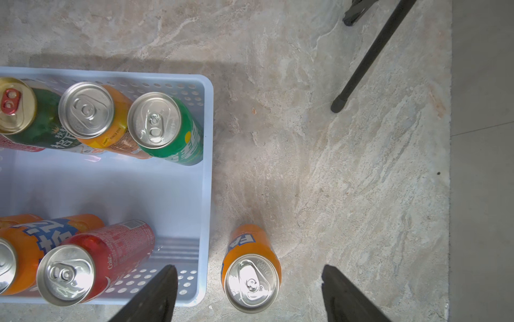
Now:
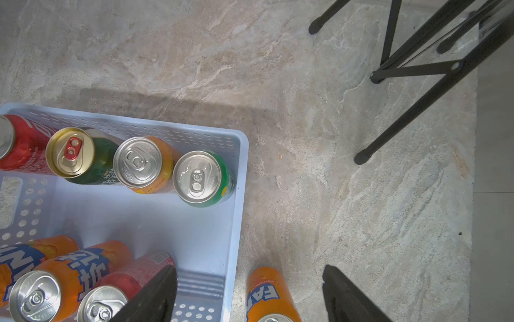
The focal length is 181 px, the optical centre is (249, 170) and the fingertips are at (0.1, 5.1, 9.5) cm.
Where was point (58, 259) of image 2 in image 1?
[13, 226]
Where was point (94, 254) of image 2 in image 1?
[58, 223]
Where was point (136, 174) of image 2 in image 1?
[86, 124]
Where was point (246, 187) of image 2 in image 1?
[221, 145]
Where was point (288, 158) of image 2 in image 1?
[263, 113]
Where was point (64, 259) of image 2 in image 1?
[19, 226]
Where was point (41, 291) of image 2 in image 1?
out of view
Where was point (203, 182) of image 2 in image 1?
[161, 126]
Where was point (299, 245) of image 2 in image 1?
[280, 200]
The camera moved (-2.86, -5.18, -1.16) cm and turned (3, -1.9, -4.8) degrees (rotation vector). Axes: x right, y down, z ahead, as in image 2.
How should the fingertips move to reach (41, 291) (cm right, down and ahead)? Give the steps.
Match in image 1: out of view, so can't triangulate
Depth ≈ 19.2 cm
Right of the camera ≈ -22.3 cm
Down from the camera ≈ 12.0 cm
From the fingertips = (right, down, depth) - fingertips = (-22.3, 12.0, 19.2) - (0.1, 5.1, 9.5) = (-22.4, 6.9, 9.7) cm
Between the fingers? no
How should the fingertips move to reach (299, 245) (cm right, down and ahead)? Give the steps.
Match in image 1: (280, 200)
Lens distortion: small, but non-square pixels can throw off triangulation
Depth ≈ 30.3 cm
Right of the camera ≈ 8.4 cm
Down from the camera ≈ 11.6 cm
From the fingertips = (right, down, depth) - fingertips = (8.4, 11.6, 30.3) - (0.1, 5.1, 9.5) = (8.3, 6.5, 20.8) cm
Between the fingers? no
